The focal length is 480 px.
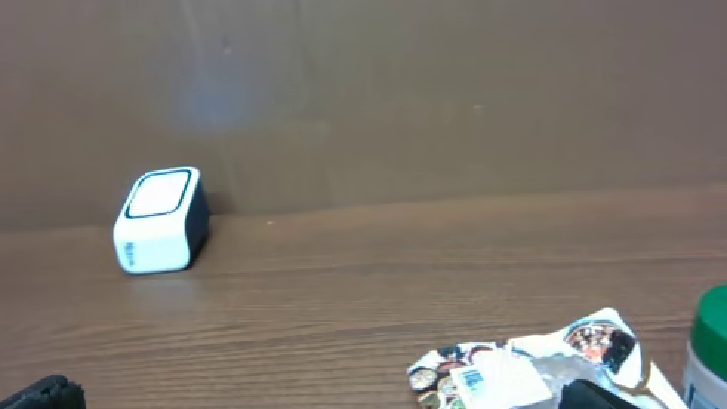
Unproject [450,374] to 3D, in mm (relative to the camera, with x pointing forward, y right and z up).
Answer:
(307, 56, -109)

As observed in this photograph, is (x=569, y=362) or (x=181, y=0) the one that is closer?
(x=569, y=362)

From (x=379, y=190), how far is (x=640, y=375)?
40.1 centimetres

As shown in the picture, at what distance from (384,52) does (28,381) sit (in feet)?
1.632

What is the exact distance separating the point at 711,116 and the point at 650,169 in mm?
78

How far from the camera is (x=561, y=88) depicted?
0.566 metres

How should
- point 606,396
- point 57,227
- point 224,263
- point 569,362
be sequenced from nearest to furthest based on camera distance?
point 606,396 → point 569,362 → point 224,263 → point 57,227

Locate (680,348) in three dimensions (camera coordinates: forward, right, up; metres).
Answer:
(0.341, 0.218, -0.100)

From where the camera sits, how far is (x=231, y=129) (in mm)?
646

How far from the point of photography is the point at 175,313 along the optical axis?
0.466 m

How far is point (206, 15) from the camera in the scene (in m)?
0.589

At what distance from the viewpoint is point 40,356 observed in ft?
1.401

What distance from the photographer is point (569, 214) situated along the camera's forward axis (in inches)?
21.54

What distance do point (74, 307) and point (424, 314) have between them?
0.383 meters

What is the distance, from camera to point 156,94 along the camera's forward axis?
0.642 m

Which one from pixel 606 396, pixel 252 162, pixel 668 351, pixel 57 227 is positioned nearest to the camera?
pixel 606 396

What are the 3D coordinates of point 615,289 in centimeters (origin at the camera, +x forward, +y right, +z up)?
(41.2, 21.0, -7.2)

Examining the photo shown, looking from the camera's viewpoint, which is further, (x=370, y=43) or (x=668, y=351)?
(x=370, y=43)

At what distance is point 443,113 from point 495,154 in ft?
0.270

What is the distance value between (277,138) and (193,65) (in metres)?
0.143

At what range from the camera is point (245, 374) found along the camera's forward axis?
0.372 metres

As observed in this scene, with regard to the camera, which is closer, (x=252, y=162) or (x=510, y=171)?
(x=510, y=171)

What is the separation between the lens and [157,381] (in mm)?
376
